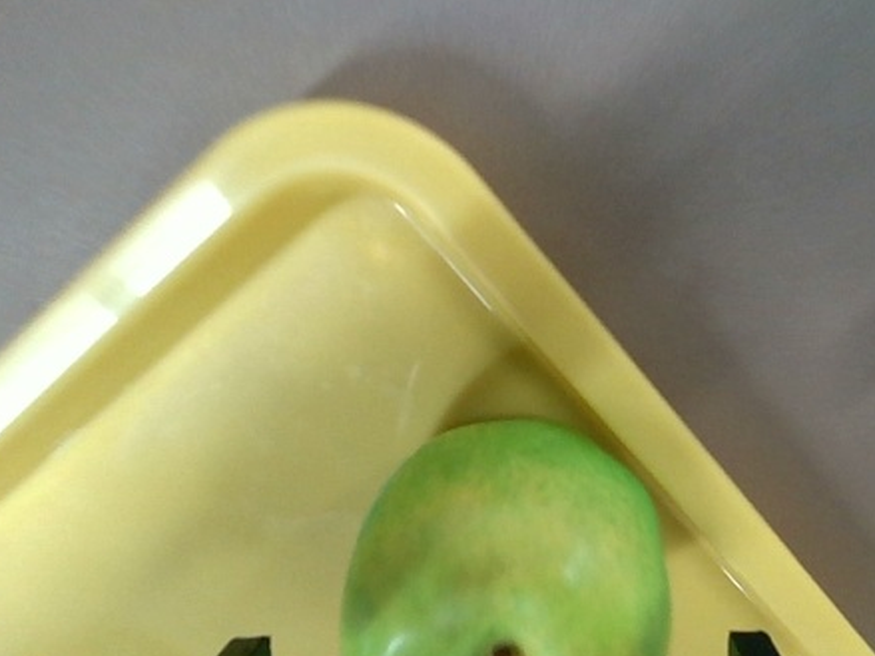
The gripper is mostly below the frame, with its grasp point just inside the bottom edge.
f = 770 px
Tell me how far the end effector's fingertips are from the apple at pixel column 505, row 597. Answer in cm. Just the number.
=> 1.5
